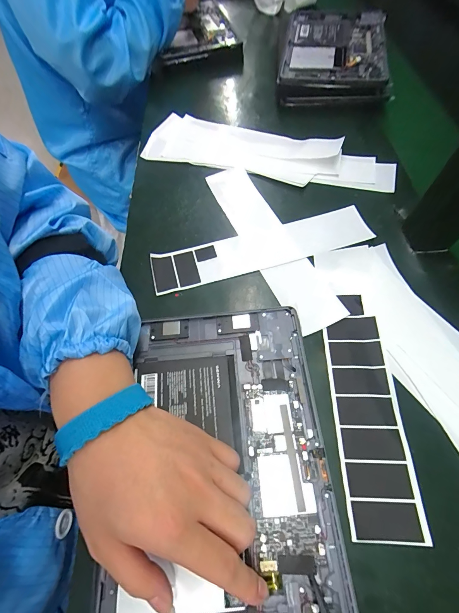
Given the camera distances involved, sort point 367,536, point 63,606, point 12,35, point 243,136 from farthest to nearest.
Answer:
point 12,35, point 243,136, point 63,606, point 367,536

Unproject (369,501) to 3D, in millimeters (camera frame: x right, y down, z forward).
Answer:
(111, 155, 232)

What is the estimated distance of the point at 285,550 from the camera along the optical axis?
20.2 cm

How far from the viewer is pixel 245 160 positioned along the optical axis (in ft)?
1.436

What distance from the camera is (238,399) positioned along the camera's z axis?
25.0 cm

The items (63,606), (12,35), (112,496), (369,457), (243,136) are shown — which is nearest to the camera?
(112,496)

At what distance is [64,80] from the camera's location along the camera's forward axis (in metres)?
0.602

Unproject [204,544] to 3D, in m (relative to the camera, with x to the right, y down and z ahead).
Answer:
(-0.014, 0.132, 0.162)

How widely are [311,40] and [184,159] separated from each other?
1.176 feet

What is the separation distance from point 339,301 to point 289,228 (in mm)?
116

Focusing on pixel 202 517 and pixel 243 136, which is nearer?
pixel 202 517

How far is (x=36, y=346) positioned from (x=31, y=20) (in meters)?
0.605

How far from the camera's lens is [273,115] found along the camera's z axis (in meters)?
0.529

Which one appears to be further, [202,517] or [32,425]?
[32,425]

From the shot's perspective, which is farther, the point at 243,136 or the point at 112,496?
the point at 243,136

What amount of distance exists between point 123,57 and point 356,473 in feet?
2.312

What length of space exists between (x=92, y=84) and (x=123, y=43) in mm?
88

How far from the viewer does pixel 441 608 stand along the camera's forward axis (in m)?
0.204

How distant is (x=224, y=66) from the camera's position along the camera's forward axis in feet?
1.921

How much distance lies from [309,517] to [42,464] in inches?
8.82

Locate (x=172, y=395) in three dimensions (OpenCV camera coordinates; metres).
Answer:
(-0.049, 0.077, 0.253)

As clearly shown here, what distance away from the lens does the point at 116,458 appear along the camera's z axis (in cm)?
17.3

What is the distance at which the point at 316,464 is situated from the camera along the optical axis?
22.3 centimetres
